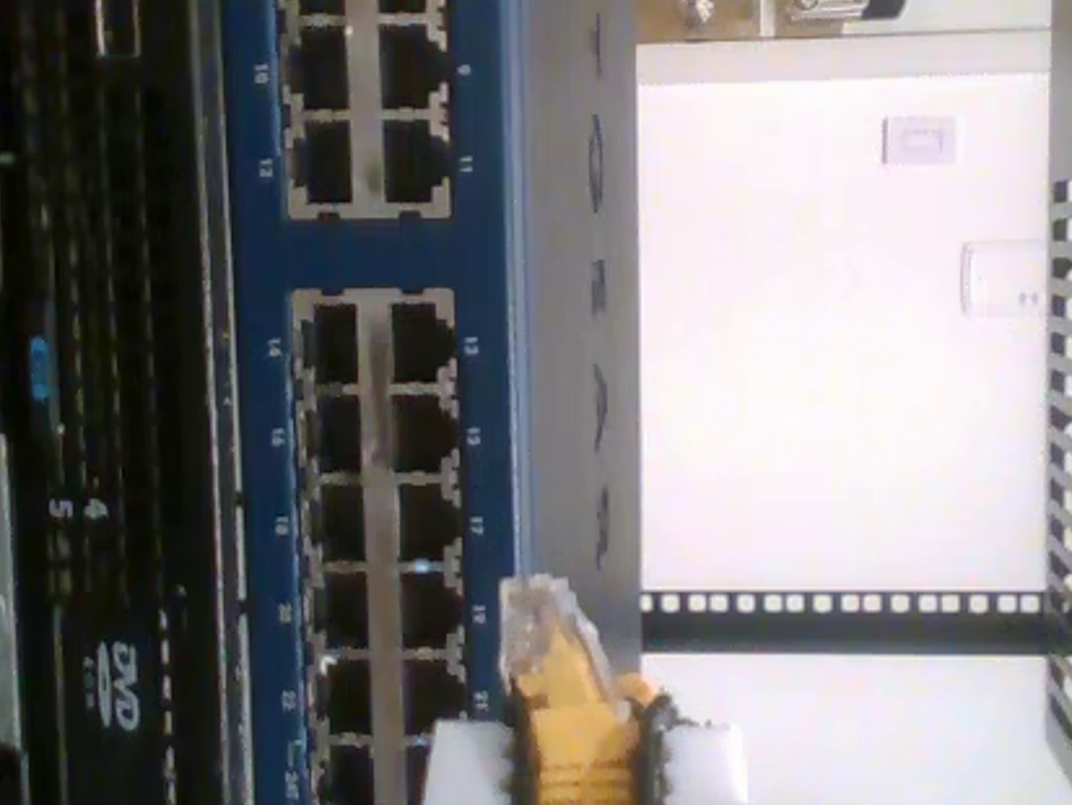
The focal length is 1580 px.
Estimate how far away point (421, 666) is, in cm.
25.0
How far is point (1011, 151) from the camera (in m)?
3.10
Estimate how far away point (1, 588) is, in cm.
24.0
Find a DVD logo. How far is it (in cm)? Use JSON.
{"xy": [118, 658], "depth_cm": 24.2}
